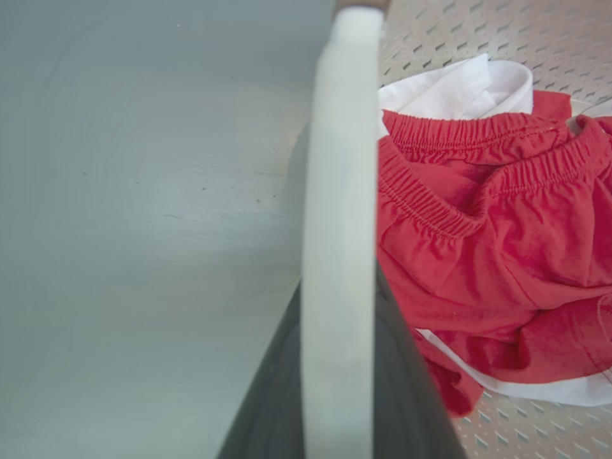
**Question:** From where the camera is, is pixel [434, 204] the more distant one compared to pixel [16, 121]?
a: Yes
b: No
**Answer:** b

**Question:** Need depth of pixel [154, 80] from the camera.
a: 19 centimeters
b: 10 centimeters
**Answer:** a

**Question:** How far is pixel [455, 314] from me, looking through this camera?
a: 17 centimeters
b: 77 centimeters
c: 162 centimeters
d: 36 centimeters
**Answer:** a

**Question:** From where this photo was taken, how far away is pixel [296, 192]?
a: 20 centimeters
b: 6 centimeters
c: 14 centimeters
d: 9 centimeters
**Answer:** a

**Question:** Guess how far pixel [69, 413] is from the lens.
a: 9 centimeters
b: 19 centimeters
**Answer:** b

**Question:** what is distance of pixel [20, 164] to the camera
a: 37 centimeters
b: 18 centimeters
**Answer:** b

